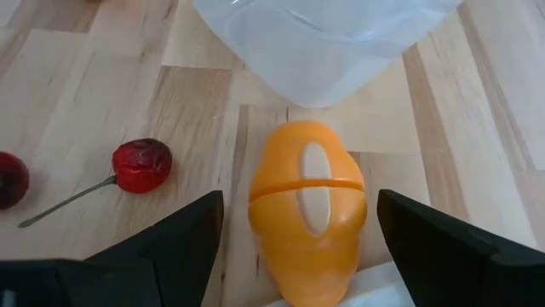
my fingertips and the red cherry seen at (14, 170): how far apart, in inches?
4.4 inches, roughly.
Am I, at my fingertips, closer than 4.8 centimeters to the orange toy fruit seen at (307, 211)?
Yes.
